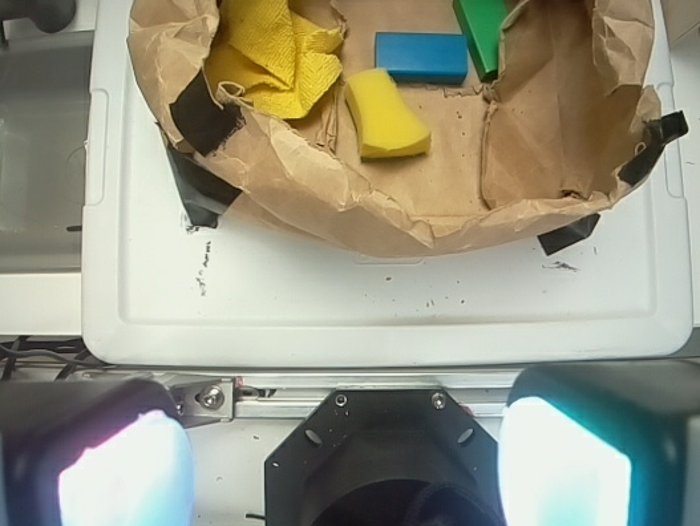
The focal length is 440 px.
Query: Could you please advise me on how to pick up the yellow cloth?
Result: Pinch a raised fold of the cloth gently and lift it straight up.
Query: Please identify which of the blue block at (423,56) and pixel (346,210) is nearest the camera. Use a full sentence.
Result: Comparing the blue block at (423,56) with pixel (346,210), the nearer to the camera is pixel (346,210).
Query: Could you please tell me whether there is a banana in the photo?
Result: No, there isn't.
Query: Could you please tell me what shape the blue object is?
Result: A rectangular block
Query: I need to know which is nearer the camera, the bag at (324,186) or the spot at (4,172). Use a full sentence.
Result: Between the spot at (4,172) and the bag at (324,186), the nearer to the camera turns out to be the bag.
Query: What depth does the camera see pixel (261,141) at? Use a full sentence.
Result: Along the camera's viewing axis, pixel (261,141) is 6.7 inches out.
